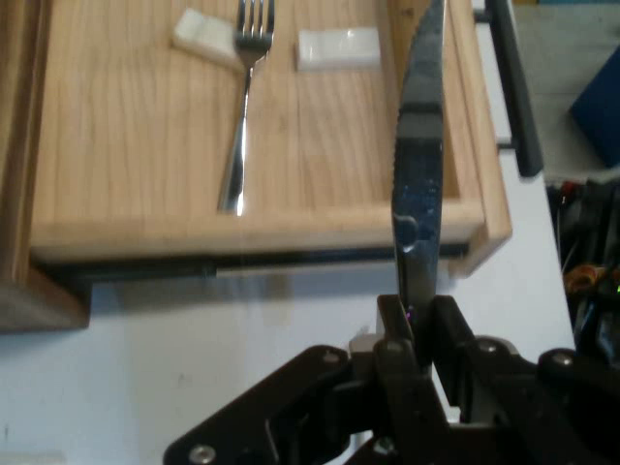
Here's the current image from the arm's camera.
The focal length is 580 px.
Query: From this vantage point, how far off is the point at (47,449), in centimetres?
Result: 42.0 cm
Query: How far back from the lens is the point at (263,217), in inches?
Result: 15.8 in
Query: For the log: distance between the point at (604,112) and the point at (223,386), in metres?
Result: 1.027 m
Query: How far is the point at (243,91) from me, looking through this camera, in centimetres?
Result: 52.5 cm
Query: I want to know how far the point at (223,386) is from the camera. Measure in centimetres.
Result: 43.9 cm
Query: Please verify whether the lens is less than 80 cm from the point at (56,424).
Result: yep
